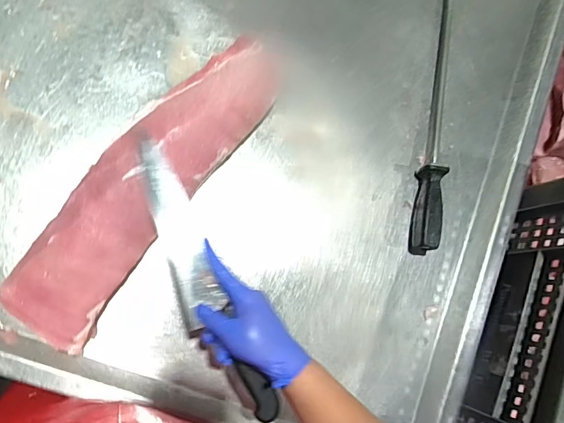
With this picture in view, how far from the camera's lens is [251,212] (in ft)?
1.951

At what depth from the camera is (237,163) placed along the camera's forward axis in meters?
0.599

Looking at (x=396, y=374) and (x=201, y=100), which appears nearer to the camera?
(x=201, y=100)

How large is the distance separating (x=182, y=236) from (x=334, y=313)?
0.242 m

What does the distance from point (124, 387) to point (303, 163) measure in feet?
1.297

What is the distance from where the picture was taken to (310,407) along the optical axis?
1.320 feet

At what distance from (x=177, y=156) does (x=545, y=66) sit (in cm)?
57.8

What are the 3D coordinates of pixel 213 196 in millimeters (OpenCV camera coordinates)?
(-98, -19, 577)

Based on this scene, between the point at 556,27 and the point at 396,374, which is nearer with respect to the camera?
the point at 396,374

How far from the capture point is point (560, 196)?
629mm

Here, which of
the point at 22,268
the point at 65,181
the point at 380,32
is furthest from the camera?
the point at 380,32

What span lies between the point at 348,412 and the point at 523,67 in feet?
1.980

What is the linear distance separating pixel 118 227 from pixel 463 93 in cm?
55.2

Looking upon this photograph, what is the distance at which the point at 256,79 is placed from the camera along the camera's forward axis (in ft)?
1.912

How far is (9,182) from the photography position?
0.508m

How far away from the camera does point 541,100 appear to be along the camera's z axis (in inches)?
28.05

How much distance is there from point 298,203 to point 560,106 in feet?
1.789

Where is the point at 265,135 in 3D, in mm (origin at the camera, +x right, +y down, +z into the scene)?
(-28, -106, 621)

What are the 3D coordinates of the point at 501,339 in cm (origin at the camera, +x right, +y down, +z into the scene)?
(30.4, 18.4, 62.0)

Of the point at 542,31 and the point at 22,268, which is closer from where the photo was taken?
the point at 22,268

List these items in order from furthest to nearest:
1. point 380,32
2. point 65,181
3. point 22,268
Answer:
point 380,32 → point 65,181 → point 22,268

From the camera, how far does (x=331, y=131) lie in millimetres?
640

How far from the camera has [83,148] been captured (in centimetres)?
54.3
